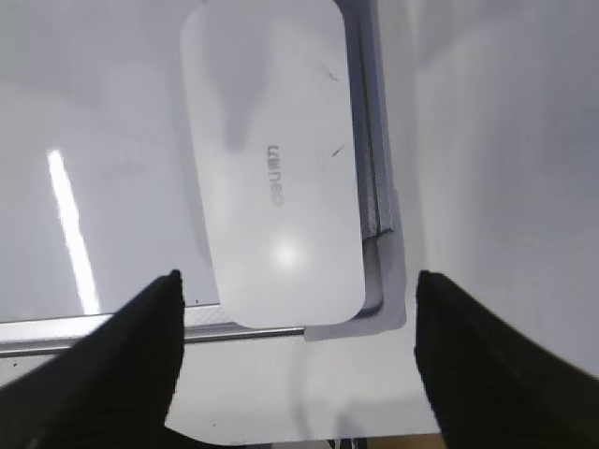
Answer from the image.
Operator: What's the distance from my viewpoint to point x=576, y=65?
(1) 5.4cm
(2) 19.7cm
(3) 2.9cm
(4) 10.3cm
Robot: (2) 19.7cm
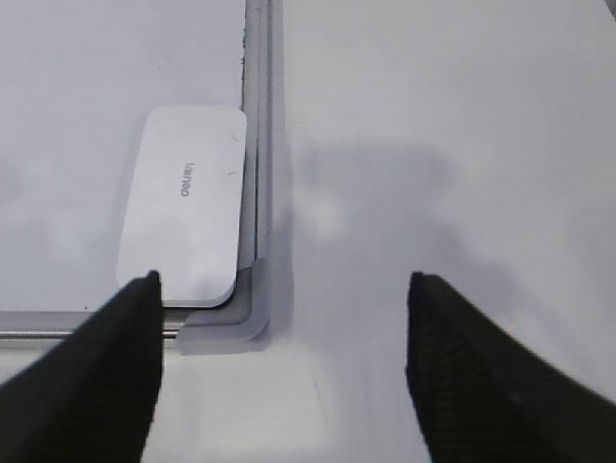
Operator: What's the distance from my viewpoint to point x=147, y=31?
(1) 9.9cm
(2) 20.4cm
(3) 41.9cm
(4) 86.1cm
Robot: (3) 41.9cm
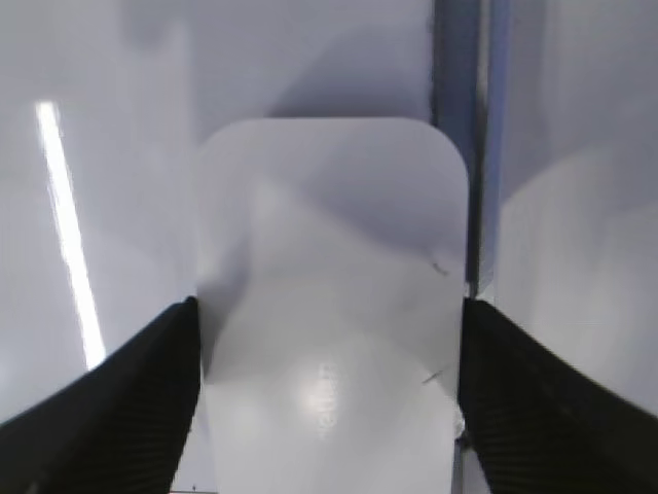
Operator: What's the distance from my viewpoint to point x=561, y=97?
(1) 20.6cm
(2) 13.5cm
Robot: (2) 13.5cm
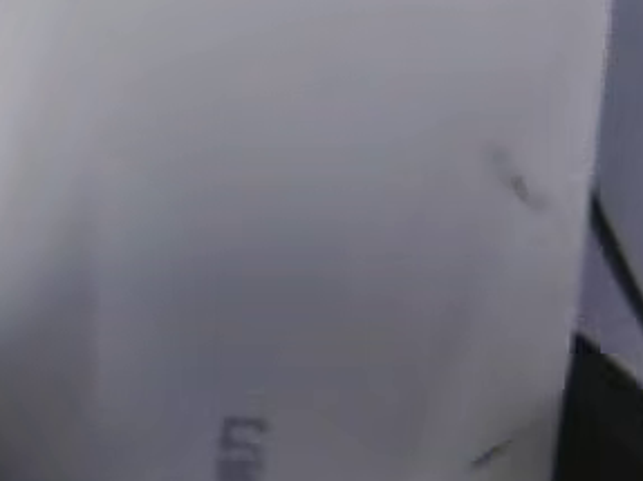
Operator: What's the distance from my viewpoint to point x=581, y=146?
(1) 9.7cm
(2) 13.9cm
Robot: (1) 9.7cm
